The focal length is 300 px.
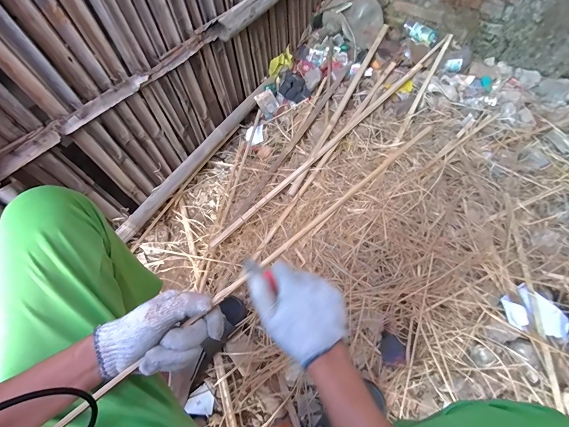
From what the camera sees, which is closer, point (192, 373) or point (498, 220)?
point (192, 373)

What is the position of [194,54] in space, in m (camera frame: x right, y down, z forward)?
(-0.252, -0.443, 0.853)

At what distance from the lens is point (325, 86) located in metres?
1.160

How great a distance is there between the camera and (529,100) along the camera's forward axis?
1.124m

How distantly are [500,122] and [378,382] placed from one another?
0.936m

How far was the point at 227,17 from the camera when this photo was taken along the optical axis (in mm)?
860

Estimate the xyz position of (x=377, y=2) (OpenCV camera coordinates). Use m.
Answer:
(0.382, -0.864, 1.252)

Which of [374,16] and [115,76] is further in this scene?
[374,16]

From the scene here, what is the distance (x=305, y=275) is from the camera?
1.358ft

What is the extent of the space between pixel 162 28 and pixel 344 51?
78.8cm

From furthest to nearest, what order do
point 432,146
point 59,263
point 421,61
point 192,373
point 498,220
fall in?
point 421,61 → point 432,146 → point 498,220 → point 192,373 → point 59,263

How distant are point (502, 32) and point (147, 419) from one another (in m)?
1.554

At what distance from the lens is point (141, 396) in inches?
16.99

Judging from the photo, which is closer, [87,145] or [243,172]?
[87,145]

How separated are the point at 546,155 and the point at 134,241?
1.360 m

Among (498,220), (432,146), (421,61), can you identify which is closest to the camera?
(498,220)

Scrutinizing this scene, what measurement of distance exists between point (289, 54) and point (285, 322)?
1051mm

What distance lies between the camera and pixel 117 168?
813 millimetres

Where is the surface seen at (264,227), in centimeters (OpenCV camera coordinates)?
(-6.2, 4.2, 91.9)

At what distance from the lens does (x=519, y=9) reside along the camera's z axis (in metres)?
1.064

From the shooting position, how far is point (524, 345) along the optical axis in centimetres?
70.8

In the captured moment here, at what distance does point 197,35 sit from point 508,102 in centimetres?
107.5

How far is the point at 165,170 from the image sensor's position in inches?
37.19
